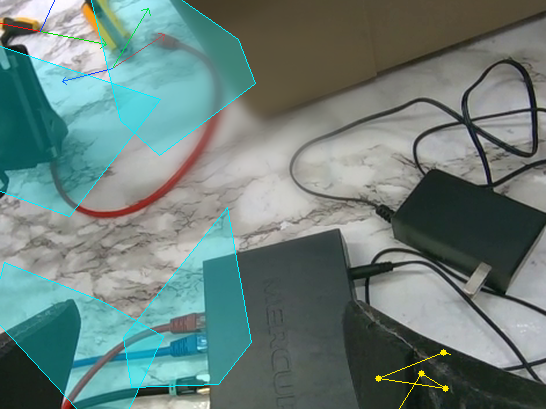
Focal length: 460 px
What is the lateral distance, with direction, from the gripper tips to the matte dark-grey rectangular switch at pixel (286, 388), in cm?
4 cm to the right
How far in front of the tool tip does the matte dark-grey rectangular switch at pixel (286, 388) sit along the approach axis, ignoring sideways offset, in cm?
3 cm
